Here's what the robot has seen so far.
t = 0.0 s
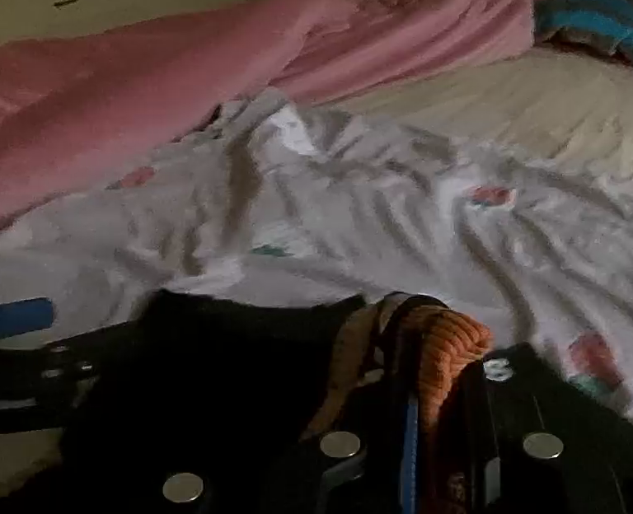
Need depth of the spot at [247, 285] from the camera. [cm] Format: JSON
{"estimate_cm": 42.0}

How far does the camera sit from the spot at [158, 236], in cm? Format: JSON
{"estimate_cm": 51.3}

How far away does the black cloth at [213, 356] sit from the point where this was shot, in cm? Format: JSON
{"estimate_cm": 33.8}

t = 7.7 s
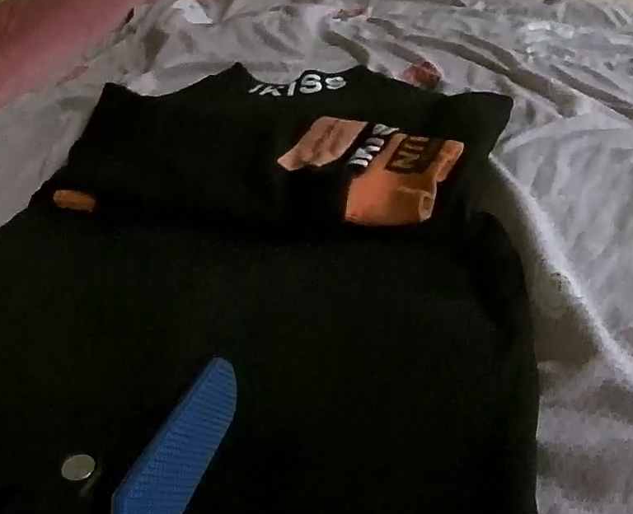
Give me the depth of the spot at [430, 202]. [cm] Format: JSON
{"estimate_cm": 28.6}

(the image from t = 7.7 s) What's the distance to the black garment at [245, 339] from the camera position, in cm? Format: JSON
{"estimate_cm": 24.1}

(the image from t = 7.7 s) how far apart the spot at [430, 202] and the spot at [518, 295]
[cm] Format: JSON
{"estimate_cm": 7.8}

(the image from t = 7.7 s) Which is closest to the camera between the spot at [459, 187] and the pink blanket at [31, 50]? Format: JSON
{"estimate": "spot at [459, 187]"}

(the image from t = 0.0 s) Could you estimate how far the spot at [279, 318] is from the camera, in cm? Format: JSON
{"estimate_cm": 37.5}

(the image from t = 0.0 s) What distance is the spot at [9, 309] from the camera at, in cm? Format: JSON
{"estimate_cm": 26.1}

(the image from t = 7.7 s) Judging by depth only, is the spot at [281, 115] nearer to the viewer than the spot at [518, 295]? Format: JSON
{"estimate": false}

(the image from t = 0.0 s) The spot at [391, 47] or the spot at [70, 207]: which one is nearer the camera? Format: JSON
{"estimate": "spot at [70, 207]"}

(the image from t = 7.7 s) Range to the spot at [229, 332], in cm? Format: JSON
{"estimate_cm": 24.7}

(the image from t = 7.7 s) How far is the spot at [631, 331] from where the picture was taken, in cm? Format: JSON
{"estimate_cm": 20.3}

